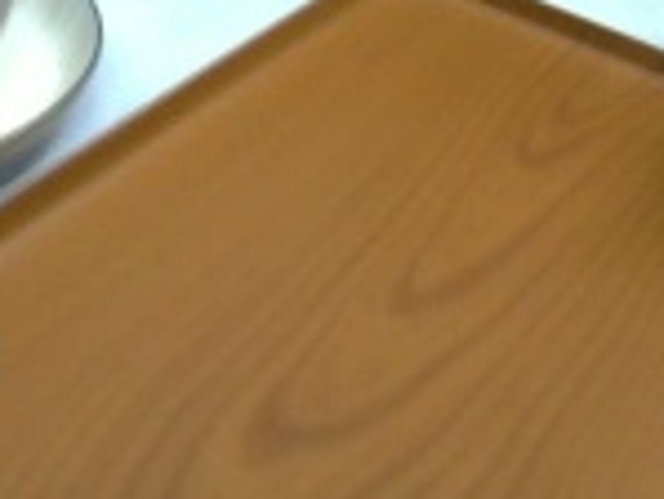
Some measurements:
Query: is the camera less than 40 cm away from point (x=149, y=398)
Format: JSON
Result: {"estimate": true}
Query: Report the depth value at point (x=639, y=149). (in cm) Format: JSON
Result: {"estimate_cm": 39.8}
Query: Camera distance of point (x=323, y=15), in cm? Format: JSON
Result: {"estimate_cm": 43.0}
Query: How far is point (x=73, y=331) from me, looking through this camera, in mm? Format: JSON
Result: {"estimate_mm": 286}
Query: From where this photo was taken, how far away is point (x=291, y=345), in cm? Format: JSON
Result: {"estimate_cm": 29.4}
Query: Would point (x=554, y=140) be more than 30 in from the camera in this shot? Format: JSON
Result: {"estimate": false}
